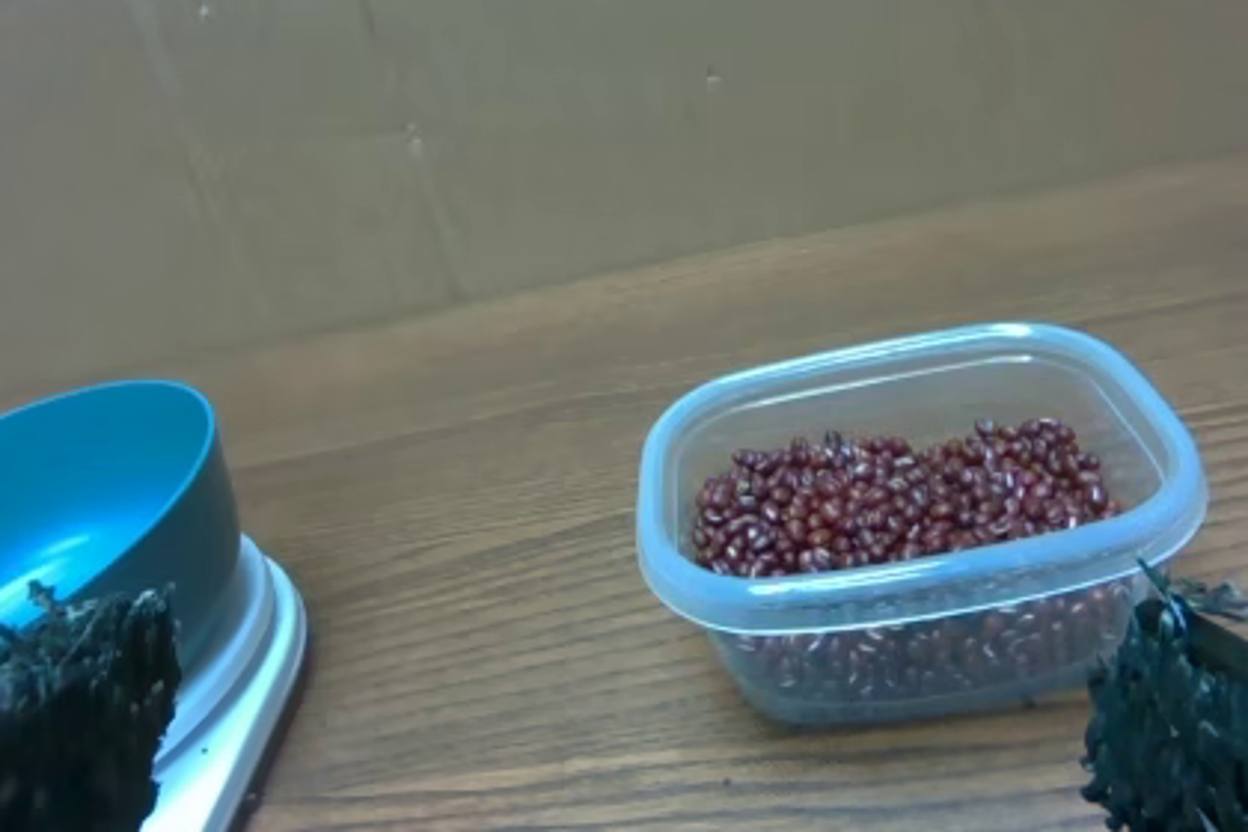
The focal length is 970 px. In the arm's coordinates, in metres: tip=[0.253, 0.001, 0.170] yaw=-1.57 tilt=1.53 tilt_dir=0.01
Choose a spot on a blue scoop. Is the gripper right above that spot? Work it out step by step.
Blue scoop: at (75, 500)
Spot straight below the gripper: below the picture
Gap right in the picture ~ -0.272 m
Gap up in the picture ~ 0.241 m
Picture right, in the arm's axes = (cos(yaw), sin(yaw)) = (cos(-1.57), sin(-1.57)) = (0.001, -1.000)
Picture up, in the arm's axes = (-sin(yaw), cos(yaw)) = (1.000, 0.001)
Move = gap right * picture right + gap up * picture up = -0.272 * (0.001, -1.000) + 0.241 * (1.000, 0.001) = (0.241, 0.272) m
Goal = tip + move = (0.253, 0.001) + (0.241, 0.272) = (0.494, 0.273) m
Distance to move = sqrt(0.241**2 + 0.272**2) = 0.363 m
Lined up (within 0.02 m)? 0.363 >= 0.02, so no
